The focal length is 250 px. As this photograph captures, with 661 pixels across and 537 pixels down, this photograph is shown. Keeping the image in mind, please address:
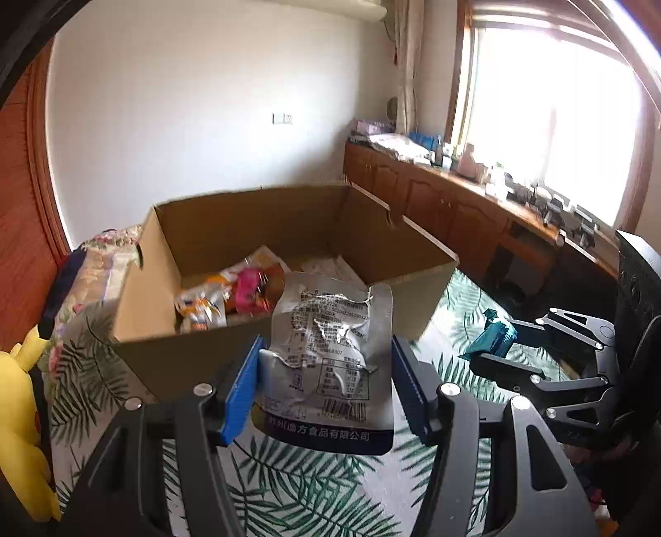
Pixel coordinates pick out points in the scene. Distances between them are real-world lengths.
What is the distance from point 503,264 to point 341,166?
1.61m

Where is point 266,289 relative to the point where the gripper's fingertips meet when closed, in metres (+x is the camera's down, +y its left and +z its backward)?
(-0.016, 0.079, -0.184)

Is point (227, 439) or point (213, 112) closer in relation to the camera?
point (227, 439)

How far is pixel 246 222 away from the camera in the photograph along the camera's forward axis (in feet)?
1.16

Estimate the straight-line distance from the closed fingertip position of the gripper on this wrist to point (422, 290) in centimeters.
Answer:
12.9

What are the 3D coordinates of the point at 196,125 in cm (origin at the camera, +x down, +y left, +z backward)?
(-106.2, 94.6, -139.9)

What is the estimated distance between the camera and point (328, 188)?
37.9cm

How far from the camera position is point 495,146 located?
1335 mm

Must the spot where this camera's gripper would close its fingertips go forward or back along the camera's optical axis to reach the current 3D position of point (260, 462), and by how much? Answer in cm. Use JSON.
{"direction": "forward", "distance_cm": 4.1}

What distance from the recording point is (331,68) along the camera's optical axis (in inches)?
61.61

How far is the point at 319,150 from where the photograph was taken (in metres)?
2.00

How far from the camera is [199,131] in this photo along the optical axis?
4.711ft

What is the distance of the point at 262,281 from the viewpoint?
12.82 inches

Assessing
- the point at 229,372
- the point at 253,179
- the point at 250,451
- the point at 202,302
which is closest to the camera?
the point at 229,372

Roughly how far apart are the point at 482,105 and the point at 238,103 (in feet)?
5.87

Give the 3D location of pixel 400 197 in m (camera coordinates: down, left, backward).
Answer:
(-0.535, -0.500, -1.668)

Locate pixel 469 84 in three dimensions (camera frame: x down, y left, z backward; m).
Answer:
(-1.406, -1.036, -1.265)

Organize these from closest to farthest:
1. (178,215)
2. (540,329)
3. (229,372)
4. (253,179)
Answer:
1. (229,372)
2. (540,329)
3. (178,215)
4. (253,179)

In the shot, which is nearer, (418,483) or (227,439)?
(227,439)

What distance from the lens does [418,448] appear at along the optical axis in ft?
0.63

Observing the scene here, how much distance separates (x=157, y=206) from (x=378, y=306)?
0.32m

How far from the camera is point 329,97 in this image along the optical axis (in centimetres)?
172.6

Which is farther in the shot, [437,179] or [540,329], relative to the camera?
[437,179]

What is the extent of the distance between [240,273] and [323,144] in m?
1.98

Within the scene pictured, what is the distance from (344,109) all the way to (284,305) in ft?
7.36

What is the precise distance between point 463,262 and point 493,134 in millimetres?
995

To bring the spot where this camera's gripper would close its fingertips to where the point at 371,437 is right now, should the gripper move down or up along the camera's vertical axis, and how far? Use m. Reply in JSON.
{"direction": "down", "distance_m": 0.033}
